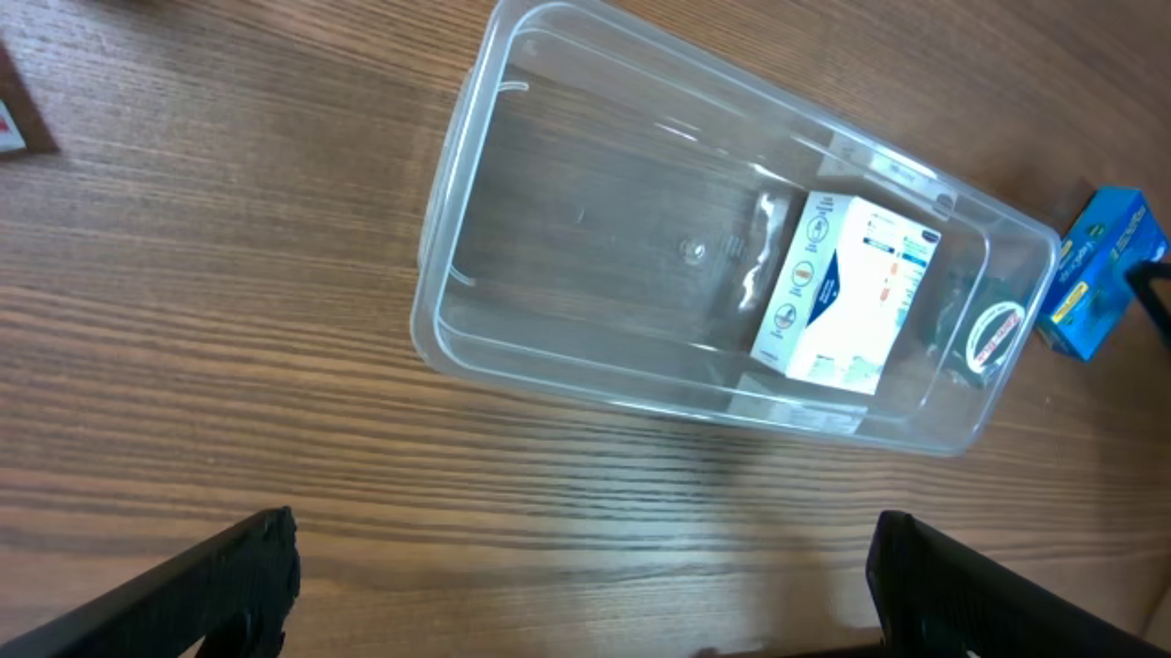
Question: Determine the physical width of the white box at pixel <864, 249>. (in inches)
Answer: Approximately 3.1 inches.

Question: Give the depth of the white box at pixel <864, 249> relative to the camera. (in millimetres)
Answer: The camera is 328 millimetres from the white box at pixel <864, 249>.

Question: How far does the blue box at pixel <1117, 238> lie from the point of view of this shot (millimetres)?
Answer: Around 440 millimetres.

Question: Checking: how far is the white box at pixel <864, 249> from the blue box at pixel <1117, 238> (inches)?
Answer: Around 10.6 inches, point to point.

